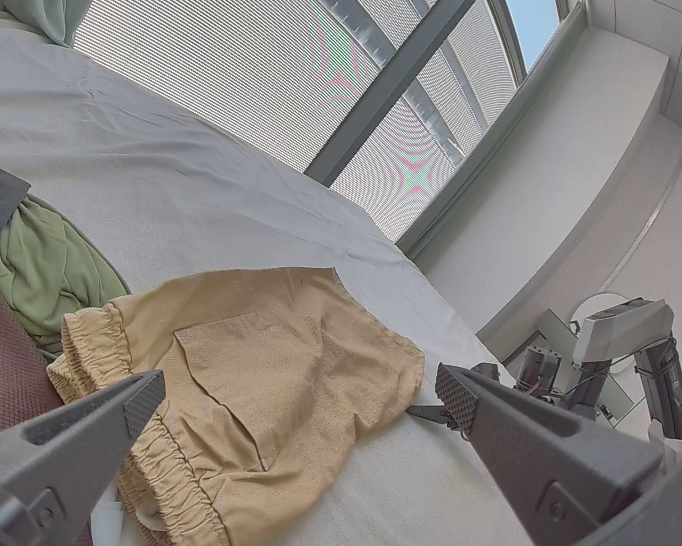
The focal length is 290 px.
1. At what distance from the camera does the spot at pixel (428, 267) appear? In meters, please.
approx. 2.263 metres
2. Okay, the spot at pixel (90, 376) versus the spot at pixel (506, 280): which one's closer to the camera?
the spot at pixel (90, 376)
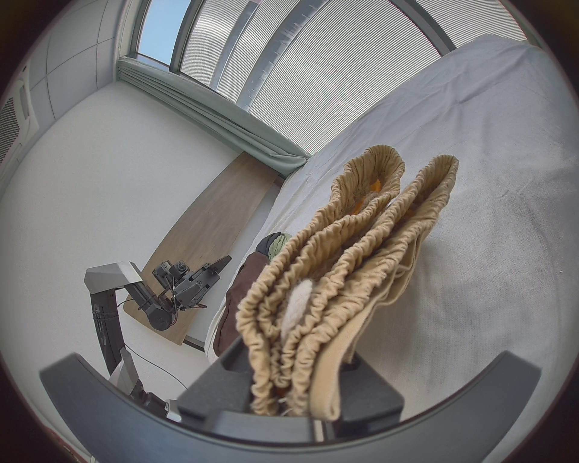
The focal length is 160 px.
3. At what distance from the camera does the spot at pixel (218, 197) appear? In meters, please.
approx. 1.052 metres
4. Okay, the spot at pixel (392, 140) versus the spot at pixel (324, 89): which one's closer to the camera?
the spot at pixel (392, 140)
